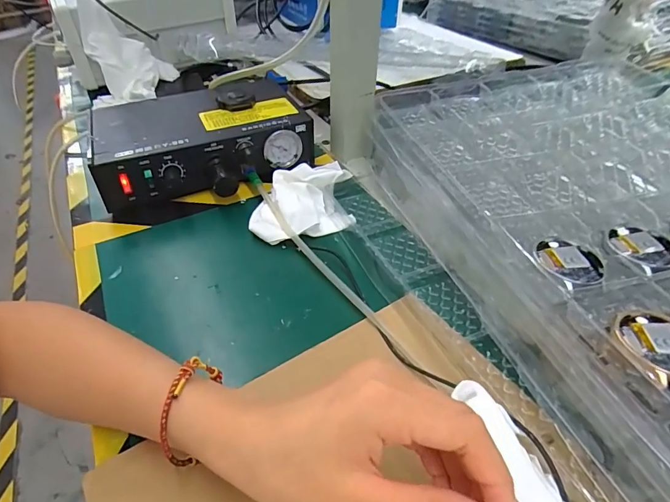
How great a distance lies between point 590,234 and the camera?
0.31 meters

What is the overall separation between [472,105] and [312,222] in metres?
0.23

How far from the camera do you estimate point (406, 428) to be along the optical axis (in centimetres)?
17.1

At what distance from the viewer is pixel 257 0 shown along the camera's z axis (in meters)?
0.90

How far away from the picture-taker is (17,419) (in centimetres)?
101.0

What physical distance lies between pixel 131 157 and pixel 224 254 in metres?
0.14

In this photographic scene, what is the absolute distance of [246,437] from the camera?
7.43 inches

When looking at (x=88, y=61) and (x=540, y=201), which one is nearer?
(x=540, y=201)

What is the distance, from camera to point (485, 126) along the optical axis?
0.43 meters

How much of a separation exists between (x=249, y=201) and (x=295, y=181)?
63mm

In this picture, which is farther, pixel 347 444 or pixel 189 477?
pixel 189 477

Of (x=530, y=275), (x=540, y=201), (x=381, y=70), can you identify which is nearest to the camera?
(x=530, y=275)

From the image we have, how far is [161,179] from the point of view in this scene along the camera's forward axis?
425 millimetres

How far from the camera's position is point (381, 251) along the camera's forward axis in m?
0.39

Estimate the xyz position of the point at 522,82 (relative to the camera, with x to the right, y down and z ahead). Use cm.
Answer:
(21.4, -19.4, 49.6)

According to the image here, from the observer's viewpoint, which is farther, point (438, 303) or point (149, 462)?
point (438, 303)

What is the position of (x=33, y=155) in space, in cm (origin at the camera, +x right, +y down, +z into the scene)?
(-161.7, -51.3, 211.0)

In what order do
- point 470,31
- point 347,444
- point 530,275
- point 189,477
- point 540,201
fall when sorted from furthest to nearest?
point 470,31, point 540,201, point 530,275, point 189,477, point 347,444

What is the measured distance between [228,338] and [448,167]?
235 millimetres

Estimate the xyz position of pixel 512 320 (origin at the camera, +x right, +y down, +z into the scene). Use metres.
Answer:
(0.120, 0.047, 0.291)

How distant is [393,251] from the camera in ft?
1.27

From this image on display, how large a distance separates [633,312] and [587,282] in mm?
30

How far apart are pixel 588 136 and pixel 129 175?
454 millimetres
